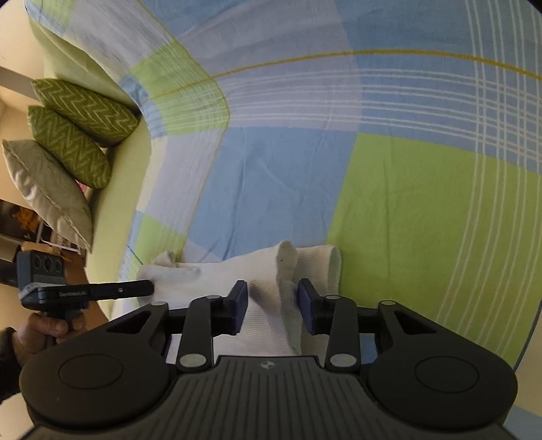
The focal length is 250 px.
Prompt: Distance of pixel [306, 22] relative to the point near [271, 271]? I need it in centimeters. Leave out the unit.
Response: 19.0

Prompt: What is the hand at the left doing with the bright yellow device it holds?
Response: The device is black, not yellow.

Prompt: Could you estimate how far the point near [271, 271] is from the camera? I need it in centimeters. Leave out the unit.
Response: 14.9

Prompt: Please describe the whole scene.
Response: A black gripper reaches in from the bottom over a pale, crumpled piece of fabric on a blue, green and white checked cloth. At the left, a hand holds another black device near the fabric. Cushions rest on pale green seating in the background.

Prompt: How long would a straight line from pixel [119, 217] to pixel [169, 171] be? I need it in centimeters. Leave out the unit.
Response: 24.4

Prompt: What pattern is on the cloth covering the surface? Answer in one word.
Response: Plaid

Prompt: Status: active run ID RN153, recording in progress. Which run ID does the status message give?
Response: The run ID is RN153.

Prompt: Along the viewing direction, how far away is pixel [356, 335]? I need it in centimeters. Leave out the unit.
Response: 7.0

